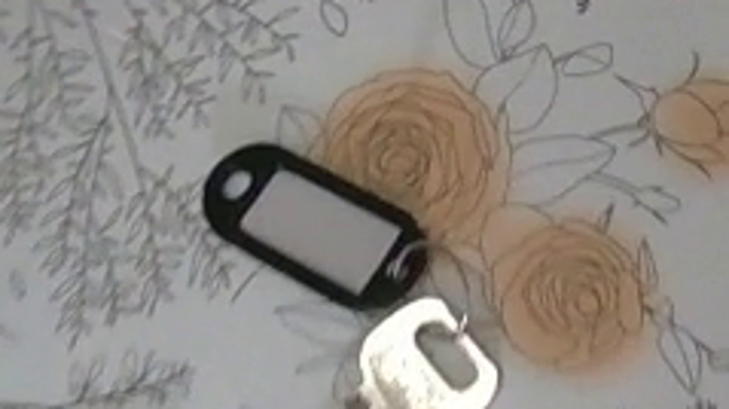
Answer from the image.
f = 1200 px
Where the silver key at 401,401 currently is, that's where the black key tag at 300,218 should go; what's the move in the camera's left/right, up/down and forward/back directions?
right by 0.8 in / down by 1.3 in / back by 0.5 in
Given a 2 in finger opening, is the black key tag narrow enough? Write 1 for yes and 0 for no.
1
